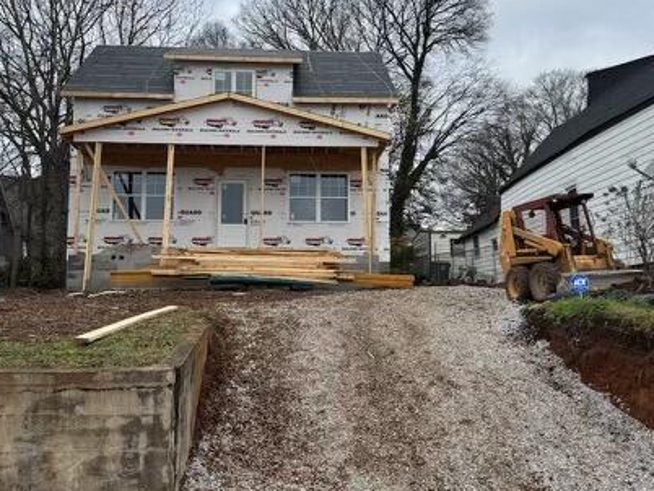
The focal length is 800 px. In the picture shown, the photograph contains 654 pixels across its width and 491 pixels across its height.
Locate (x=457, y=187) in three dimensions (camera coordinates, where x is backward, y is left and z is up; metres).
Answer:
(-51.10, -8.31, 3.68)

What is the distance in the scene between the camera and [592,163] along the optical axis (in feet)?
68.8

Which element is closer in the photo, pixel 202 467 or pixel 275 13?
pixel 202 467

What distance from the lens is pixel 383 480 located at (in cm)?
717

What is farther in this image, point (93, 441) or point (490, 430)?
point (490, 430)

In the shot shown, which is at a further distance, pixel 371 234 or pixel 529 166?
pixel 529 166

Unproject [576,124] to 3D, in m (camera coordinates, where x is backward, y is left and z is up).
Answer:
(-24.73, -7.69, 3.74)

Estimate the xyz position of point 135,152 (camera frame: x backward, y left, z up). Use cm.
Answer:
(-1976, 473, 232)

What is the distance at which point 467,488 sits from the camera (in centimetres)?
709

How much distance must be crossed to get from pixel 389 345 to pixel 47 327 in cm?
431

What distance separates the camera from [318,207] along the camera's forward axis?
69.0ft

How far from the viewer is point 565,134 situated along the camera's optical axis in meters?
25.1

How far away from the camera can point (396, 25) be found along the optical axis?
140 ft

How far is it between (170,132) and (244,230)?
3.71 metres

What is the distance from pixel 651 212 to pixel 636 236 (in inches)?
24.1

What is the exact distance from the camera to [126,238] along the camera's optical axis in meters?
20.3

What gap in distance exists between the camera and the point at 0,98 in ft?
81.0

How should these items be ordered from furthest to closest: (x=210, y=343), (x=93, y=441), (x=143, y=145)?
1. (x=143, y=145)
2. (x=210, y=343)
3. (x=93, y=441)

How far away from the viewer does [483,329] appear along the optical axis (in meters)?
11.9

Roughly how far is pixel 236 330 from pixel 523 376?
151 inches

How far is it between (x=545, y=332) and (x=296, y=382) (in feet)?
12.3

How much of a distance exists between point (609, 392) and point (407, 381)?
7.35 feet

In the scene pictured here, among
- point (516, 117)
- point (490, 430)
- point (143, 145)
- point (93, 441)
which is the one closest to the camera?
point (93, 441)
